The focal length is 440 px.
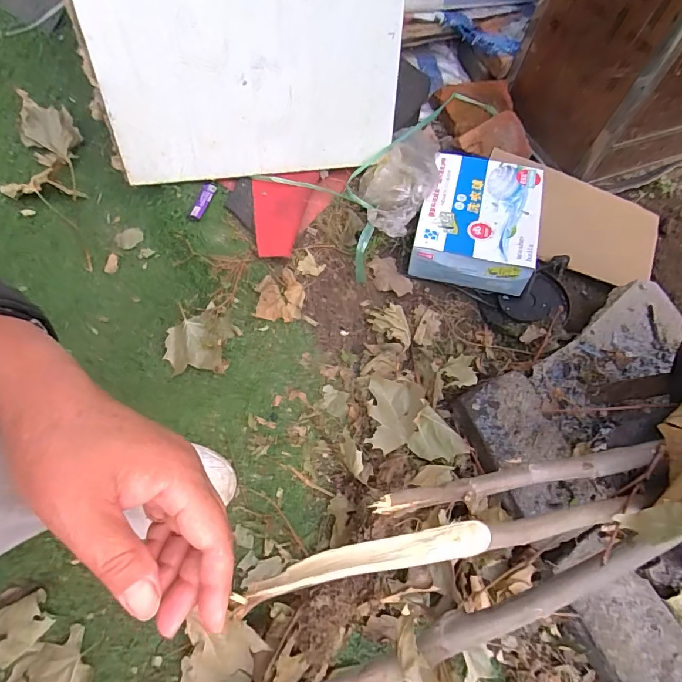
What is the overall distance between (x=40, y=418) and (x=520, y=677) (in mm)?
663

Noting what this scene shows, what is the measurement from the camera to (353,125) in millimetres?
791

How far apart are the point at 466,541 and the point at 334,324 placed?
0.43 meters

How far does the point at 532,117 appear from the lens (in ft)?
3.27

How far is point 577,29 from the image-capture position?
790 mm

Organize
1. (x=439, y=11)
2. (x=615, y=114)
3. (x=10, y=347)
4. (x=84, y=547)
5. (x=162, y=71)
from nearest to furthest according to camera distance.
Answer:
(x=84, y=547) < (x=10, y=347) < (x=162, y=71) < (x=615, y=114) < (x=439, y=11)

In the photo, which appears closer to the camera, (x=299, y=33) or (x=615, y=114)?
(x=299, y=33)

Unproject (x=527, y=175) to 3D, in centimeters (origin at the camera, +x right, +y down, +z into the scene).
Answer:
(32.8, -29.2, 77.6)

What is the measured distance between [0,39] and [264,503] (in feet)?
3.66

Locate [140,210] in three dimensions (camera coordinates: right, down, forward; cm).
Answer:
(-37.2, -24.2, 81.6)

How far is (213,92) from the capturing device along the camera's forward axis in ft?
2.28

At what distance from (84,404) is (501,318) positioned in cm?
67.5

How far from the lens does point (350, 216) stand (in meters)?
0.81

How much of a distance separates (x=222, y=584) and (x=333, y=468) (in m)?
0.44

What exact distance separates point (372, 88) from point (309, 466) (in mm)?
646

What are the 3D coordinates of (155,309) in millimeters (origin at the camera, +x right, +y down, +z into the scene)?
(-312, -53, 741)

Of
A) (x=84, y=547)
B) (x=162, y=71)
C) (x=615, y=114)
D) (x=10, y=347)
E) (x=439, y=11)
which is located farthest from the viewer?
(x=439, y=11)

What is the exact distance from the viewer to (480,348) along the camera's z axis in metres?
0.74

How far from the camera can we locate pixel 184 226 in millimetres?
750

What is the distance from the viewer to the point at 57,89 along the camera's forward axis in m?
0.91

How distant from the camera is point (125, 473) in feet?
0.71

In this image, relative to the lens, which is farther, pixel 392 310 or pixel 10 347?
pixel 392 310

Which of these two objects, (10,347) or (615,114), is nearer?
(10,347)
